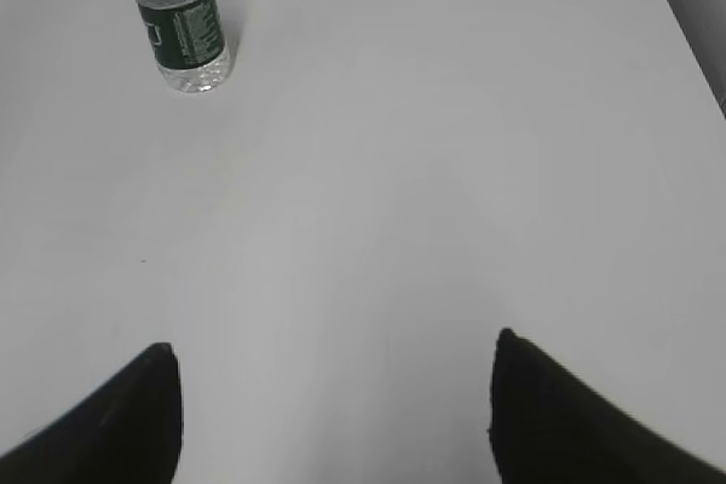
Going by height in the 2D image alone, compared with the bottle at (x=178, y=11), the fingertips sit lower.
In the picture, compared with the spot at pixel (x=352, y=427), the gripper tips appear higher.
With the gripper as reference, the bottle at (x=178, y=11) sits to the left.
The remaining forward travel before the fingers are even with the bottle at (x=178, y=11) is 37.4 centimeters.
